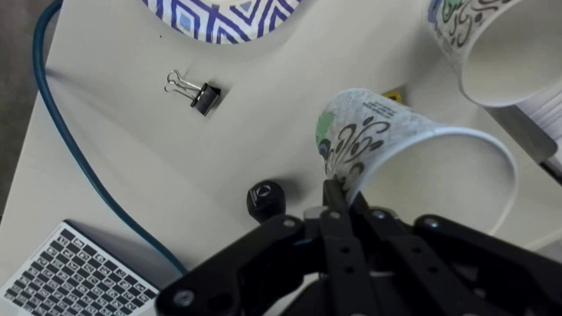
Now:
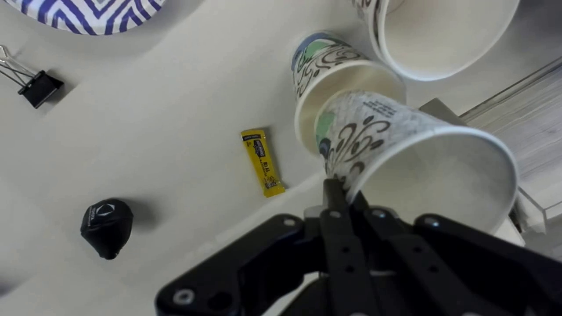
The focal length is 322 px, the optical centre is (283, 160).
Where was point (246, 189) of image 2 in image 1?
hidden
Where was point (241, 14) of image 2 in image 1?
out of view
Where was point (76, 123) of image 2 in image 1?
[232, 121]
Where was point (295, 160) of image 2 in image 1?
[431, 116]
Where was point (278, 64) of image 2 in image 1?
[408, 21]
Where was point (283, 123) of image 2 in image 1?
[416, 81]
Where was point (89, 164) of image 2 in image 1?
[245, 154]
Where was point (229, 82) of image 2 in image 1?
[360, 52]
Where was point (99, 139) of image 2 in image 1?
[251, 131]
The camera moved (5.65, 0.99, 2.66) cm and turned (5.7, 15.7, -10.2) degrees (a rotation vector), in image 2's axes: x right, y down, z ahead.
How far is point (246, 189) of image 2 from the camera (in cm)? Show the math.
Same point in image 1: hidden, so can't triangulate
Depth by eye ≈ 43.2 cm
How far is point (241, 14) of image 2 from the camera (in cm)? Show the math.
Same point in image 1: out of view, so can't triangulate
Depth by eye ≈ 29.3 cm
